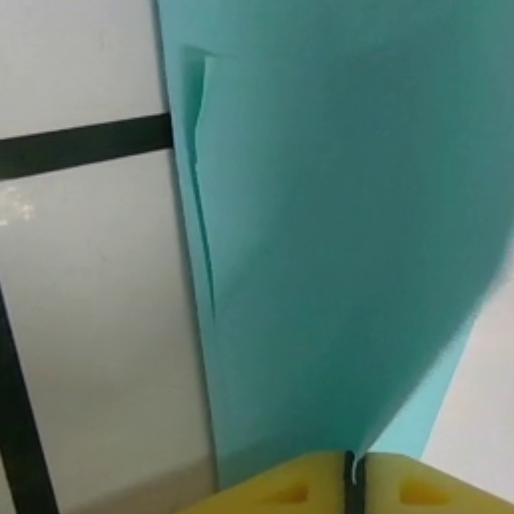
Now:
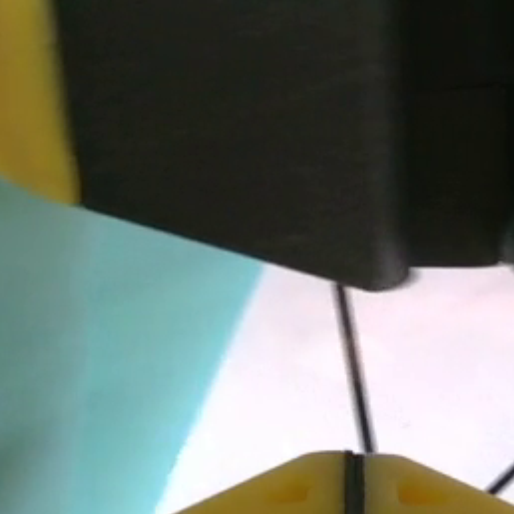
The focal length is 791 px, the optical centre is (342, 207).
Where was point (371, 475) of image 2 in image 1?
on the gripper
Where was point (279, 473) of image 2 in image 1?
on the gripper
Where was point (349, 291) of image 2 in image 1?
out of view
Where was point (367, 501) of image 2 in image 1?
on the gripper
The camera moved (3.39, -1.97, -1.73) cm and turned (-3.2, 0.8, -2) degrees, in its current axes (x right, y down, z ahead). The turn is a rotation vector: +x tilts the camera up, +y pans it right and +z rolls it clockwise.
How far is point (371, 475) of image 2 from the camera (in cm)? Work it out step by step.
Match in image 1: it moves with the camera, so can't triangulate
Depth: about 8.4 cm
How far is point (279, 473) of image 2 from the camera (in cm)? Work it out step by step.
Match in image 1: it moves with the camera, so can't triangulate
Depth: about 8.6 cm
